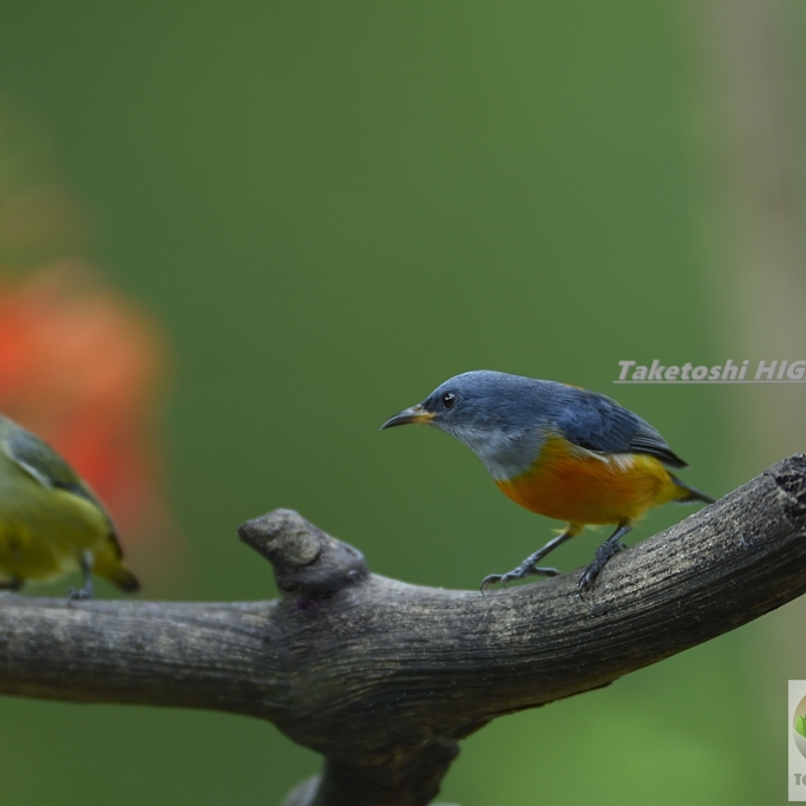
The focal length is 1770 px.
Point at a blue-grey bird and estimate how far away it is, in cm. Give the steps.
Location: (557, 454)
Endpoints: (432, 394), (709, 503)
Size in pixels = sqrt((709 - 432)**2 + (503 - 394)**2) = 298 px
Actual size ~ 6.5 cm
Depth = focal length * actual size / size in pixels = 1770 * 6.5 / 298 = 38.6 cm
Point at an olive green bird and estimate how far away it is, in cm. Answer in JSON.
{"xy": [7, 493], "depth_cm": 48.5}
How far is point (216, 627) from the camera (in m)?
0.430
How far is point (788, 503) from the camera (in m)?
0.354
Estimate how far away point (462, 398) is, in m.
0.385
